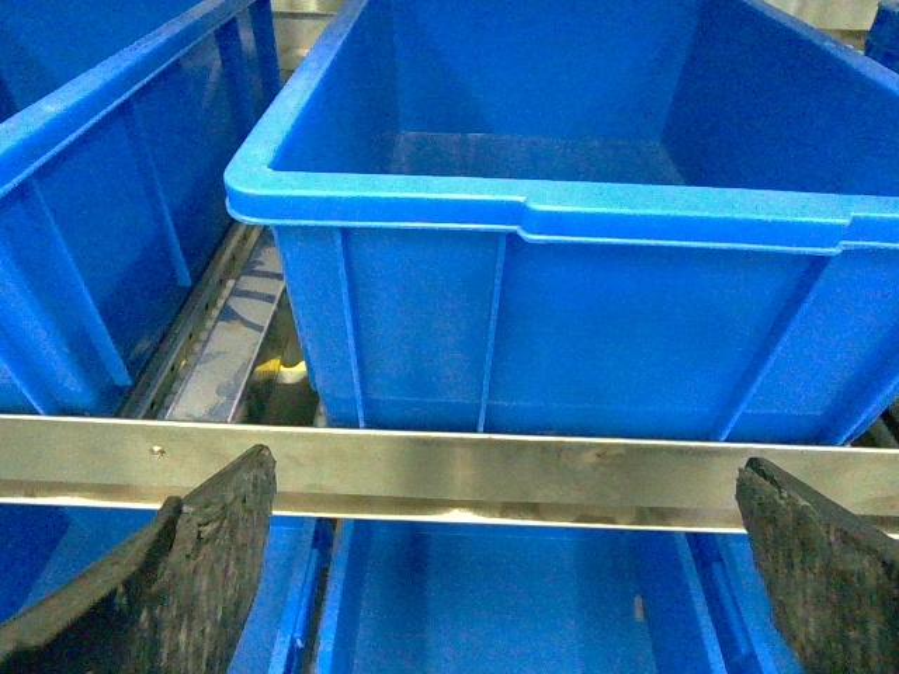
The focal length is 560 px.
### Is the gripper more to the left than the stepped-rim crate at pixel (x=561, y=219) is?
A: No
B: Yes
B

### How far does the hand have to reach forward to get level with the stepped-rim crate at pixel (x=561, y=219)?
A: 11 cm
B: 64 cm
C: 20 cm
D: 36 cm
A

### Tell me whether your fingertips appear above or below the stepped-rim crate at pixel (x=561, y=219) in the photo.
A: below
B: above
A

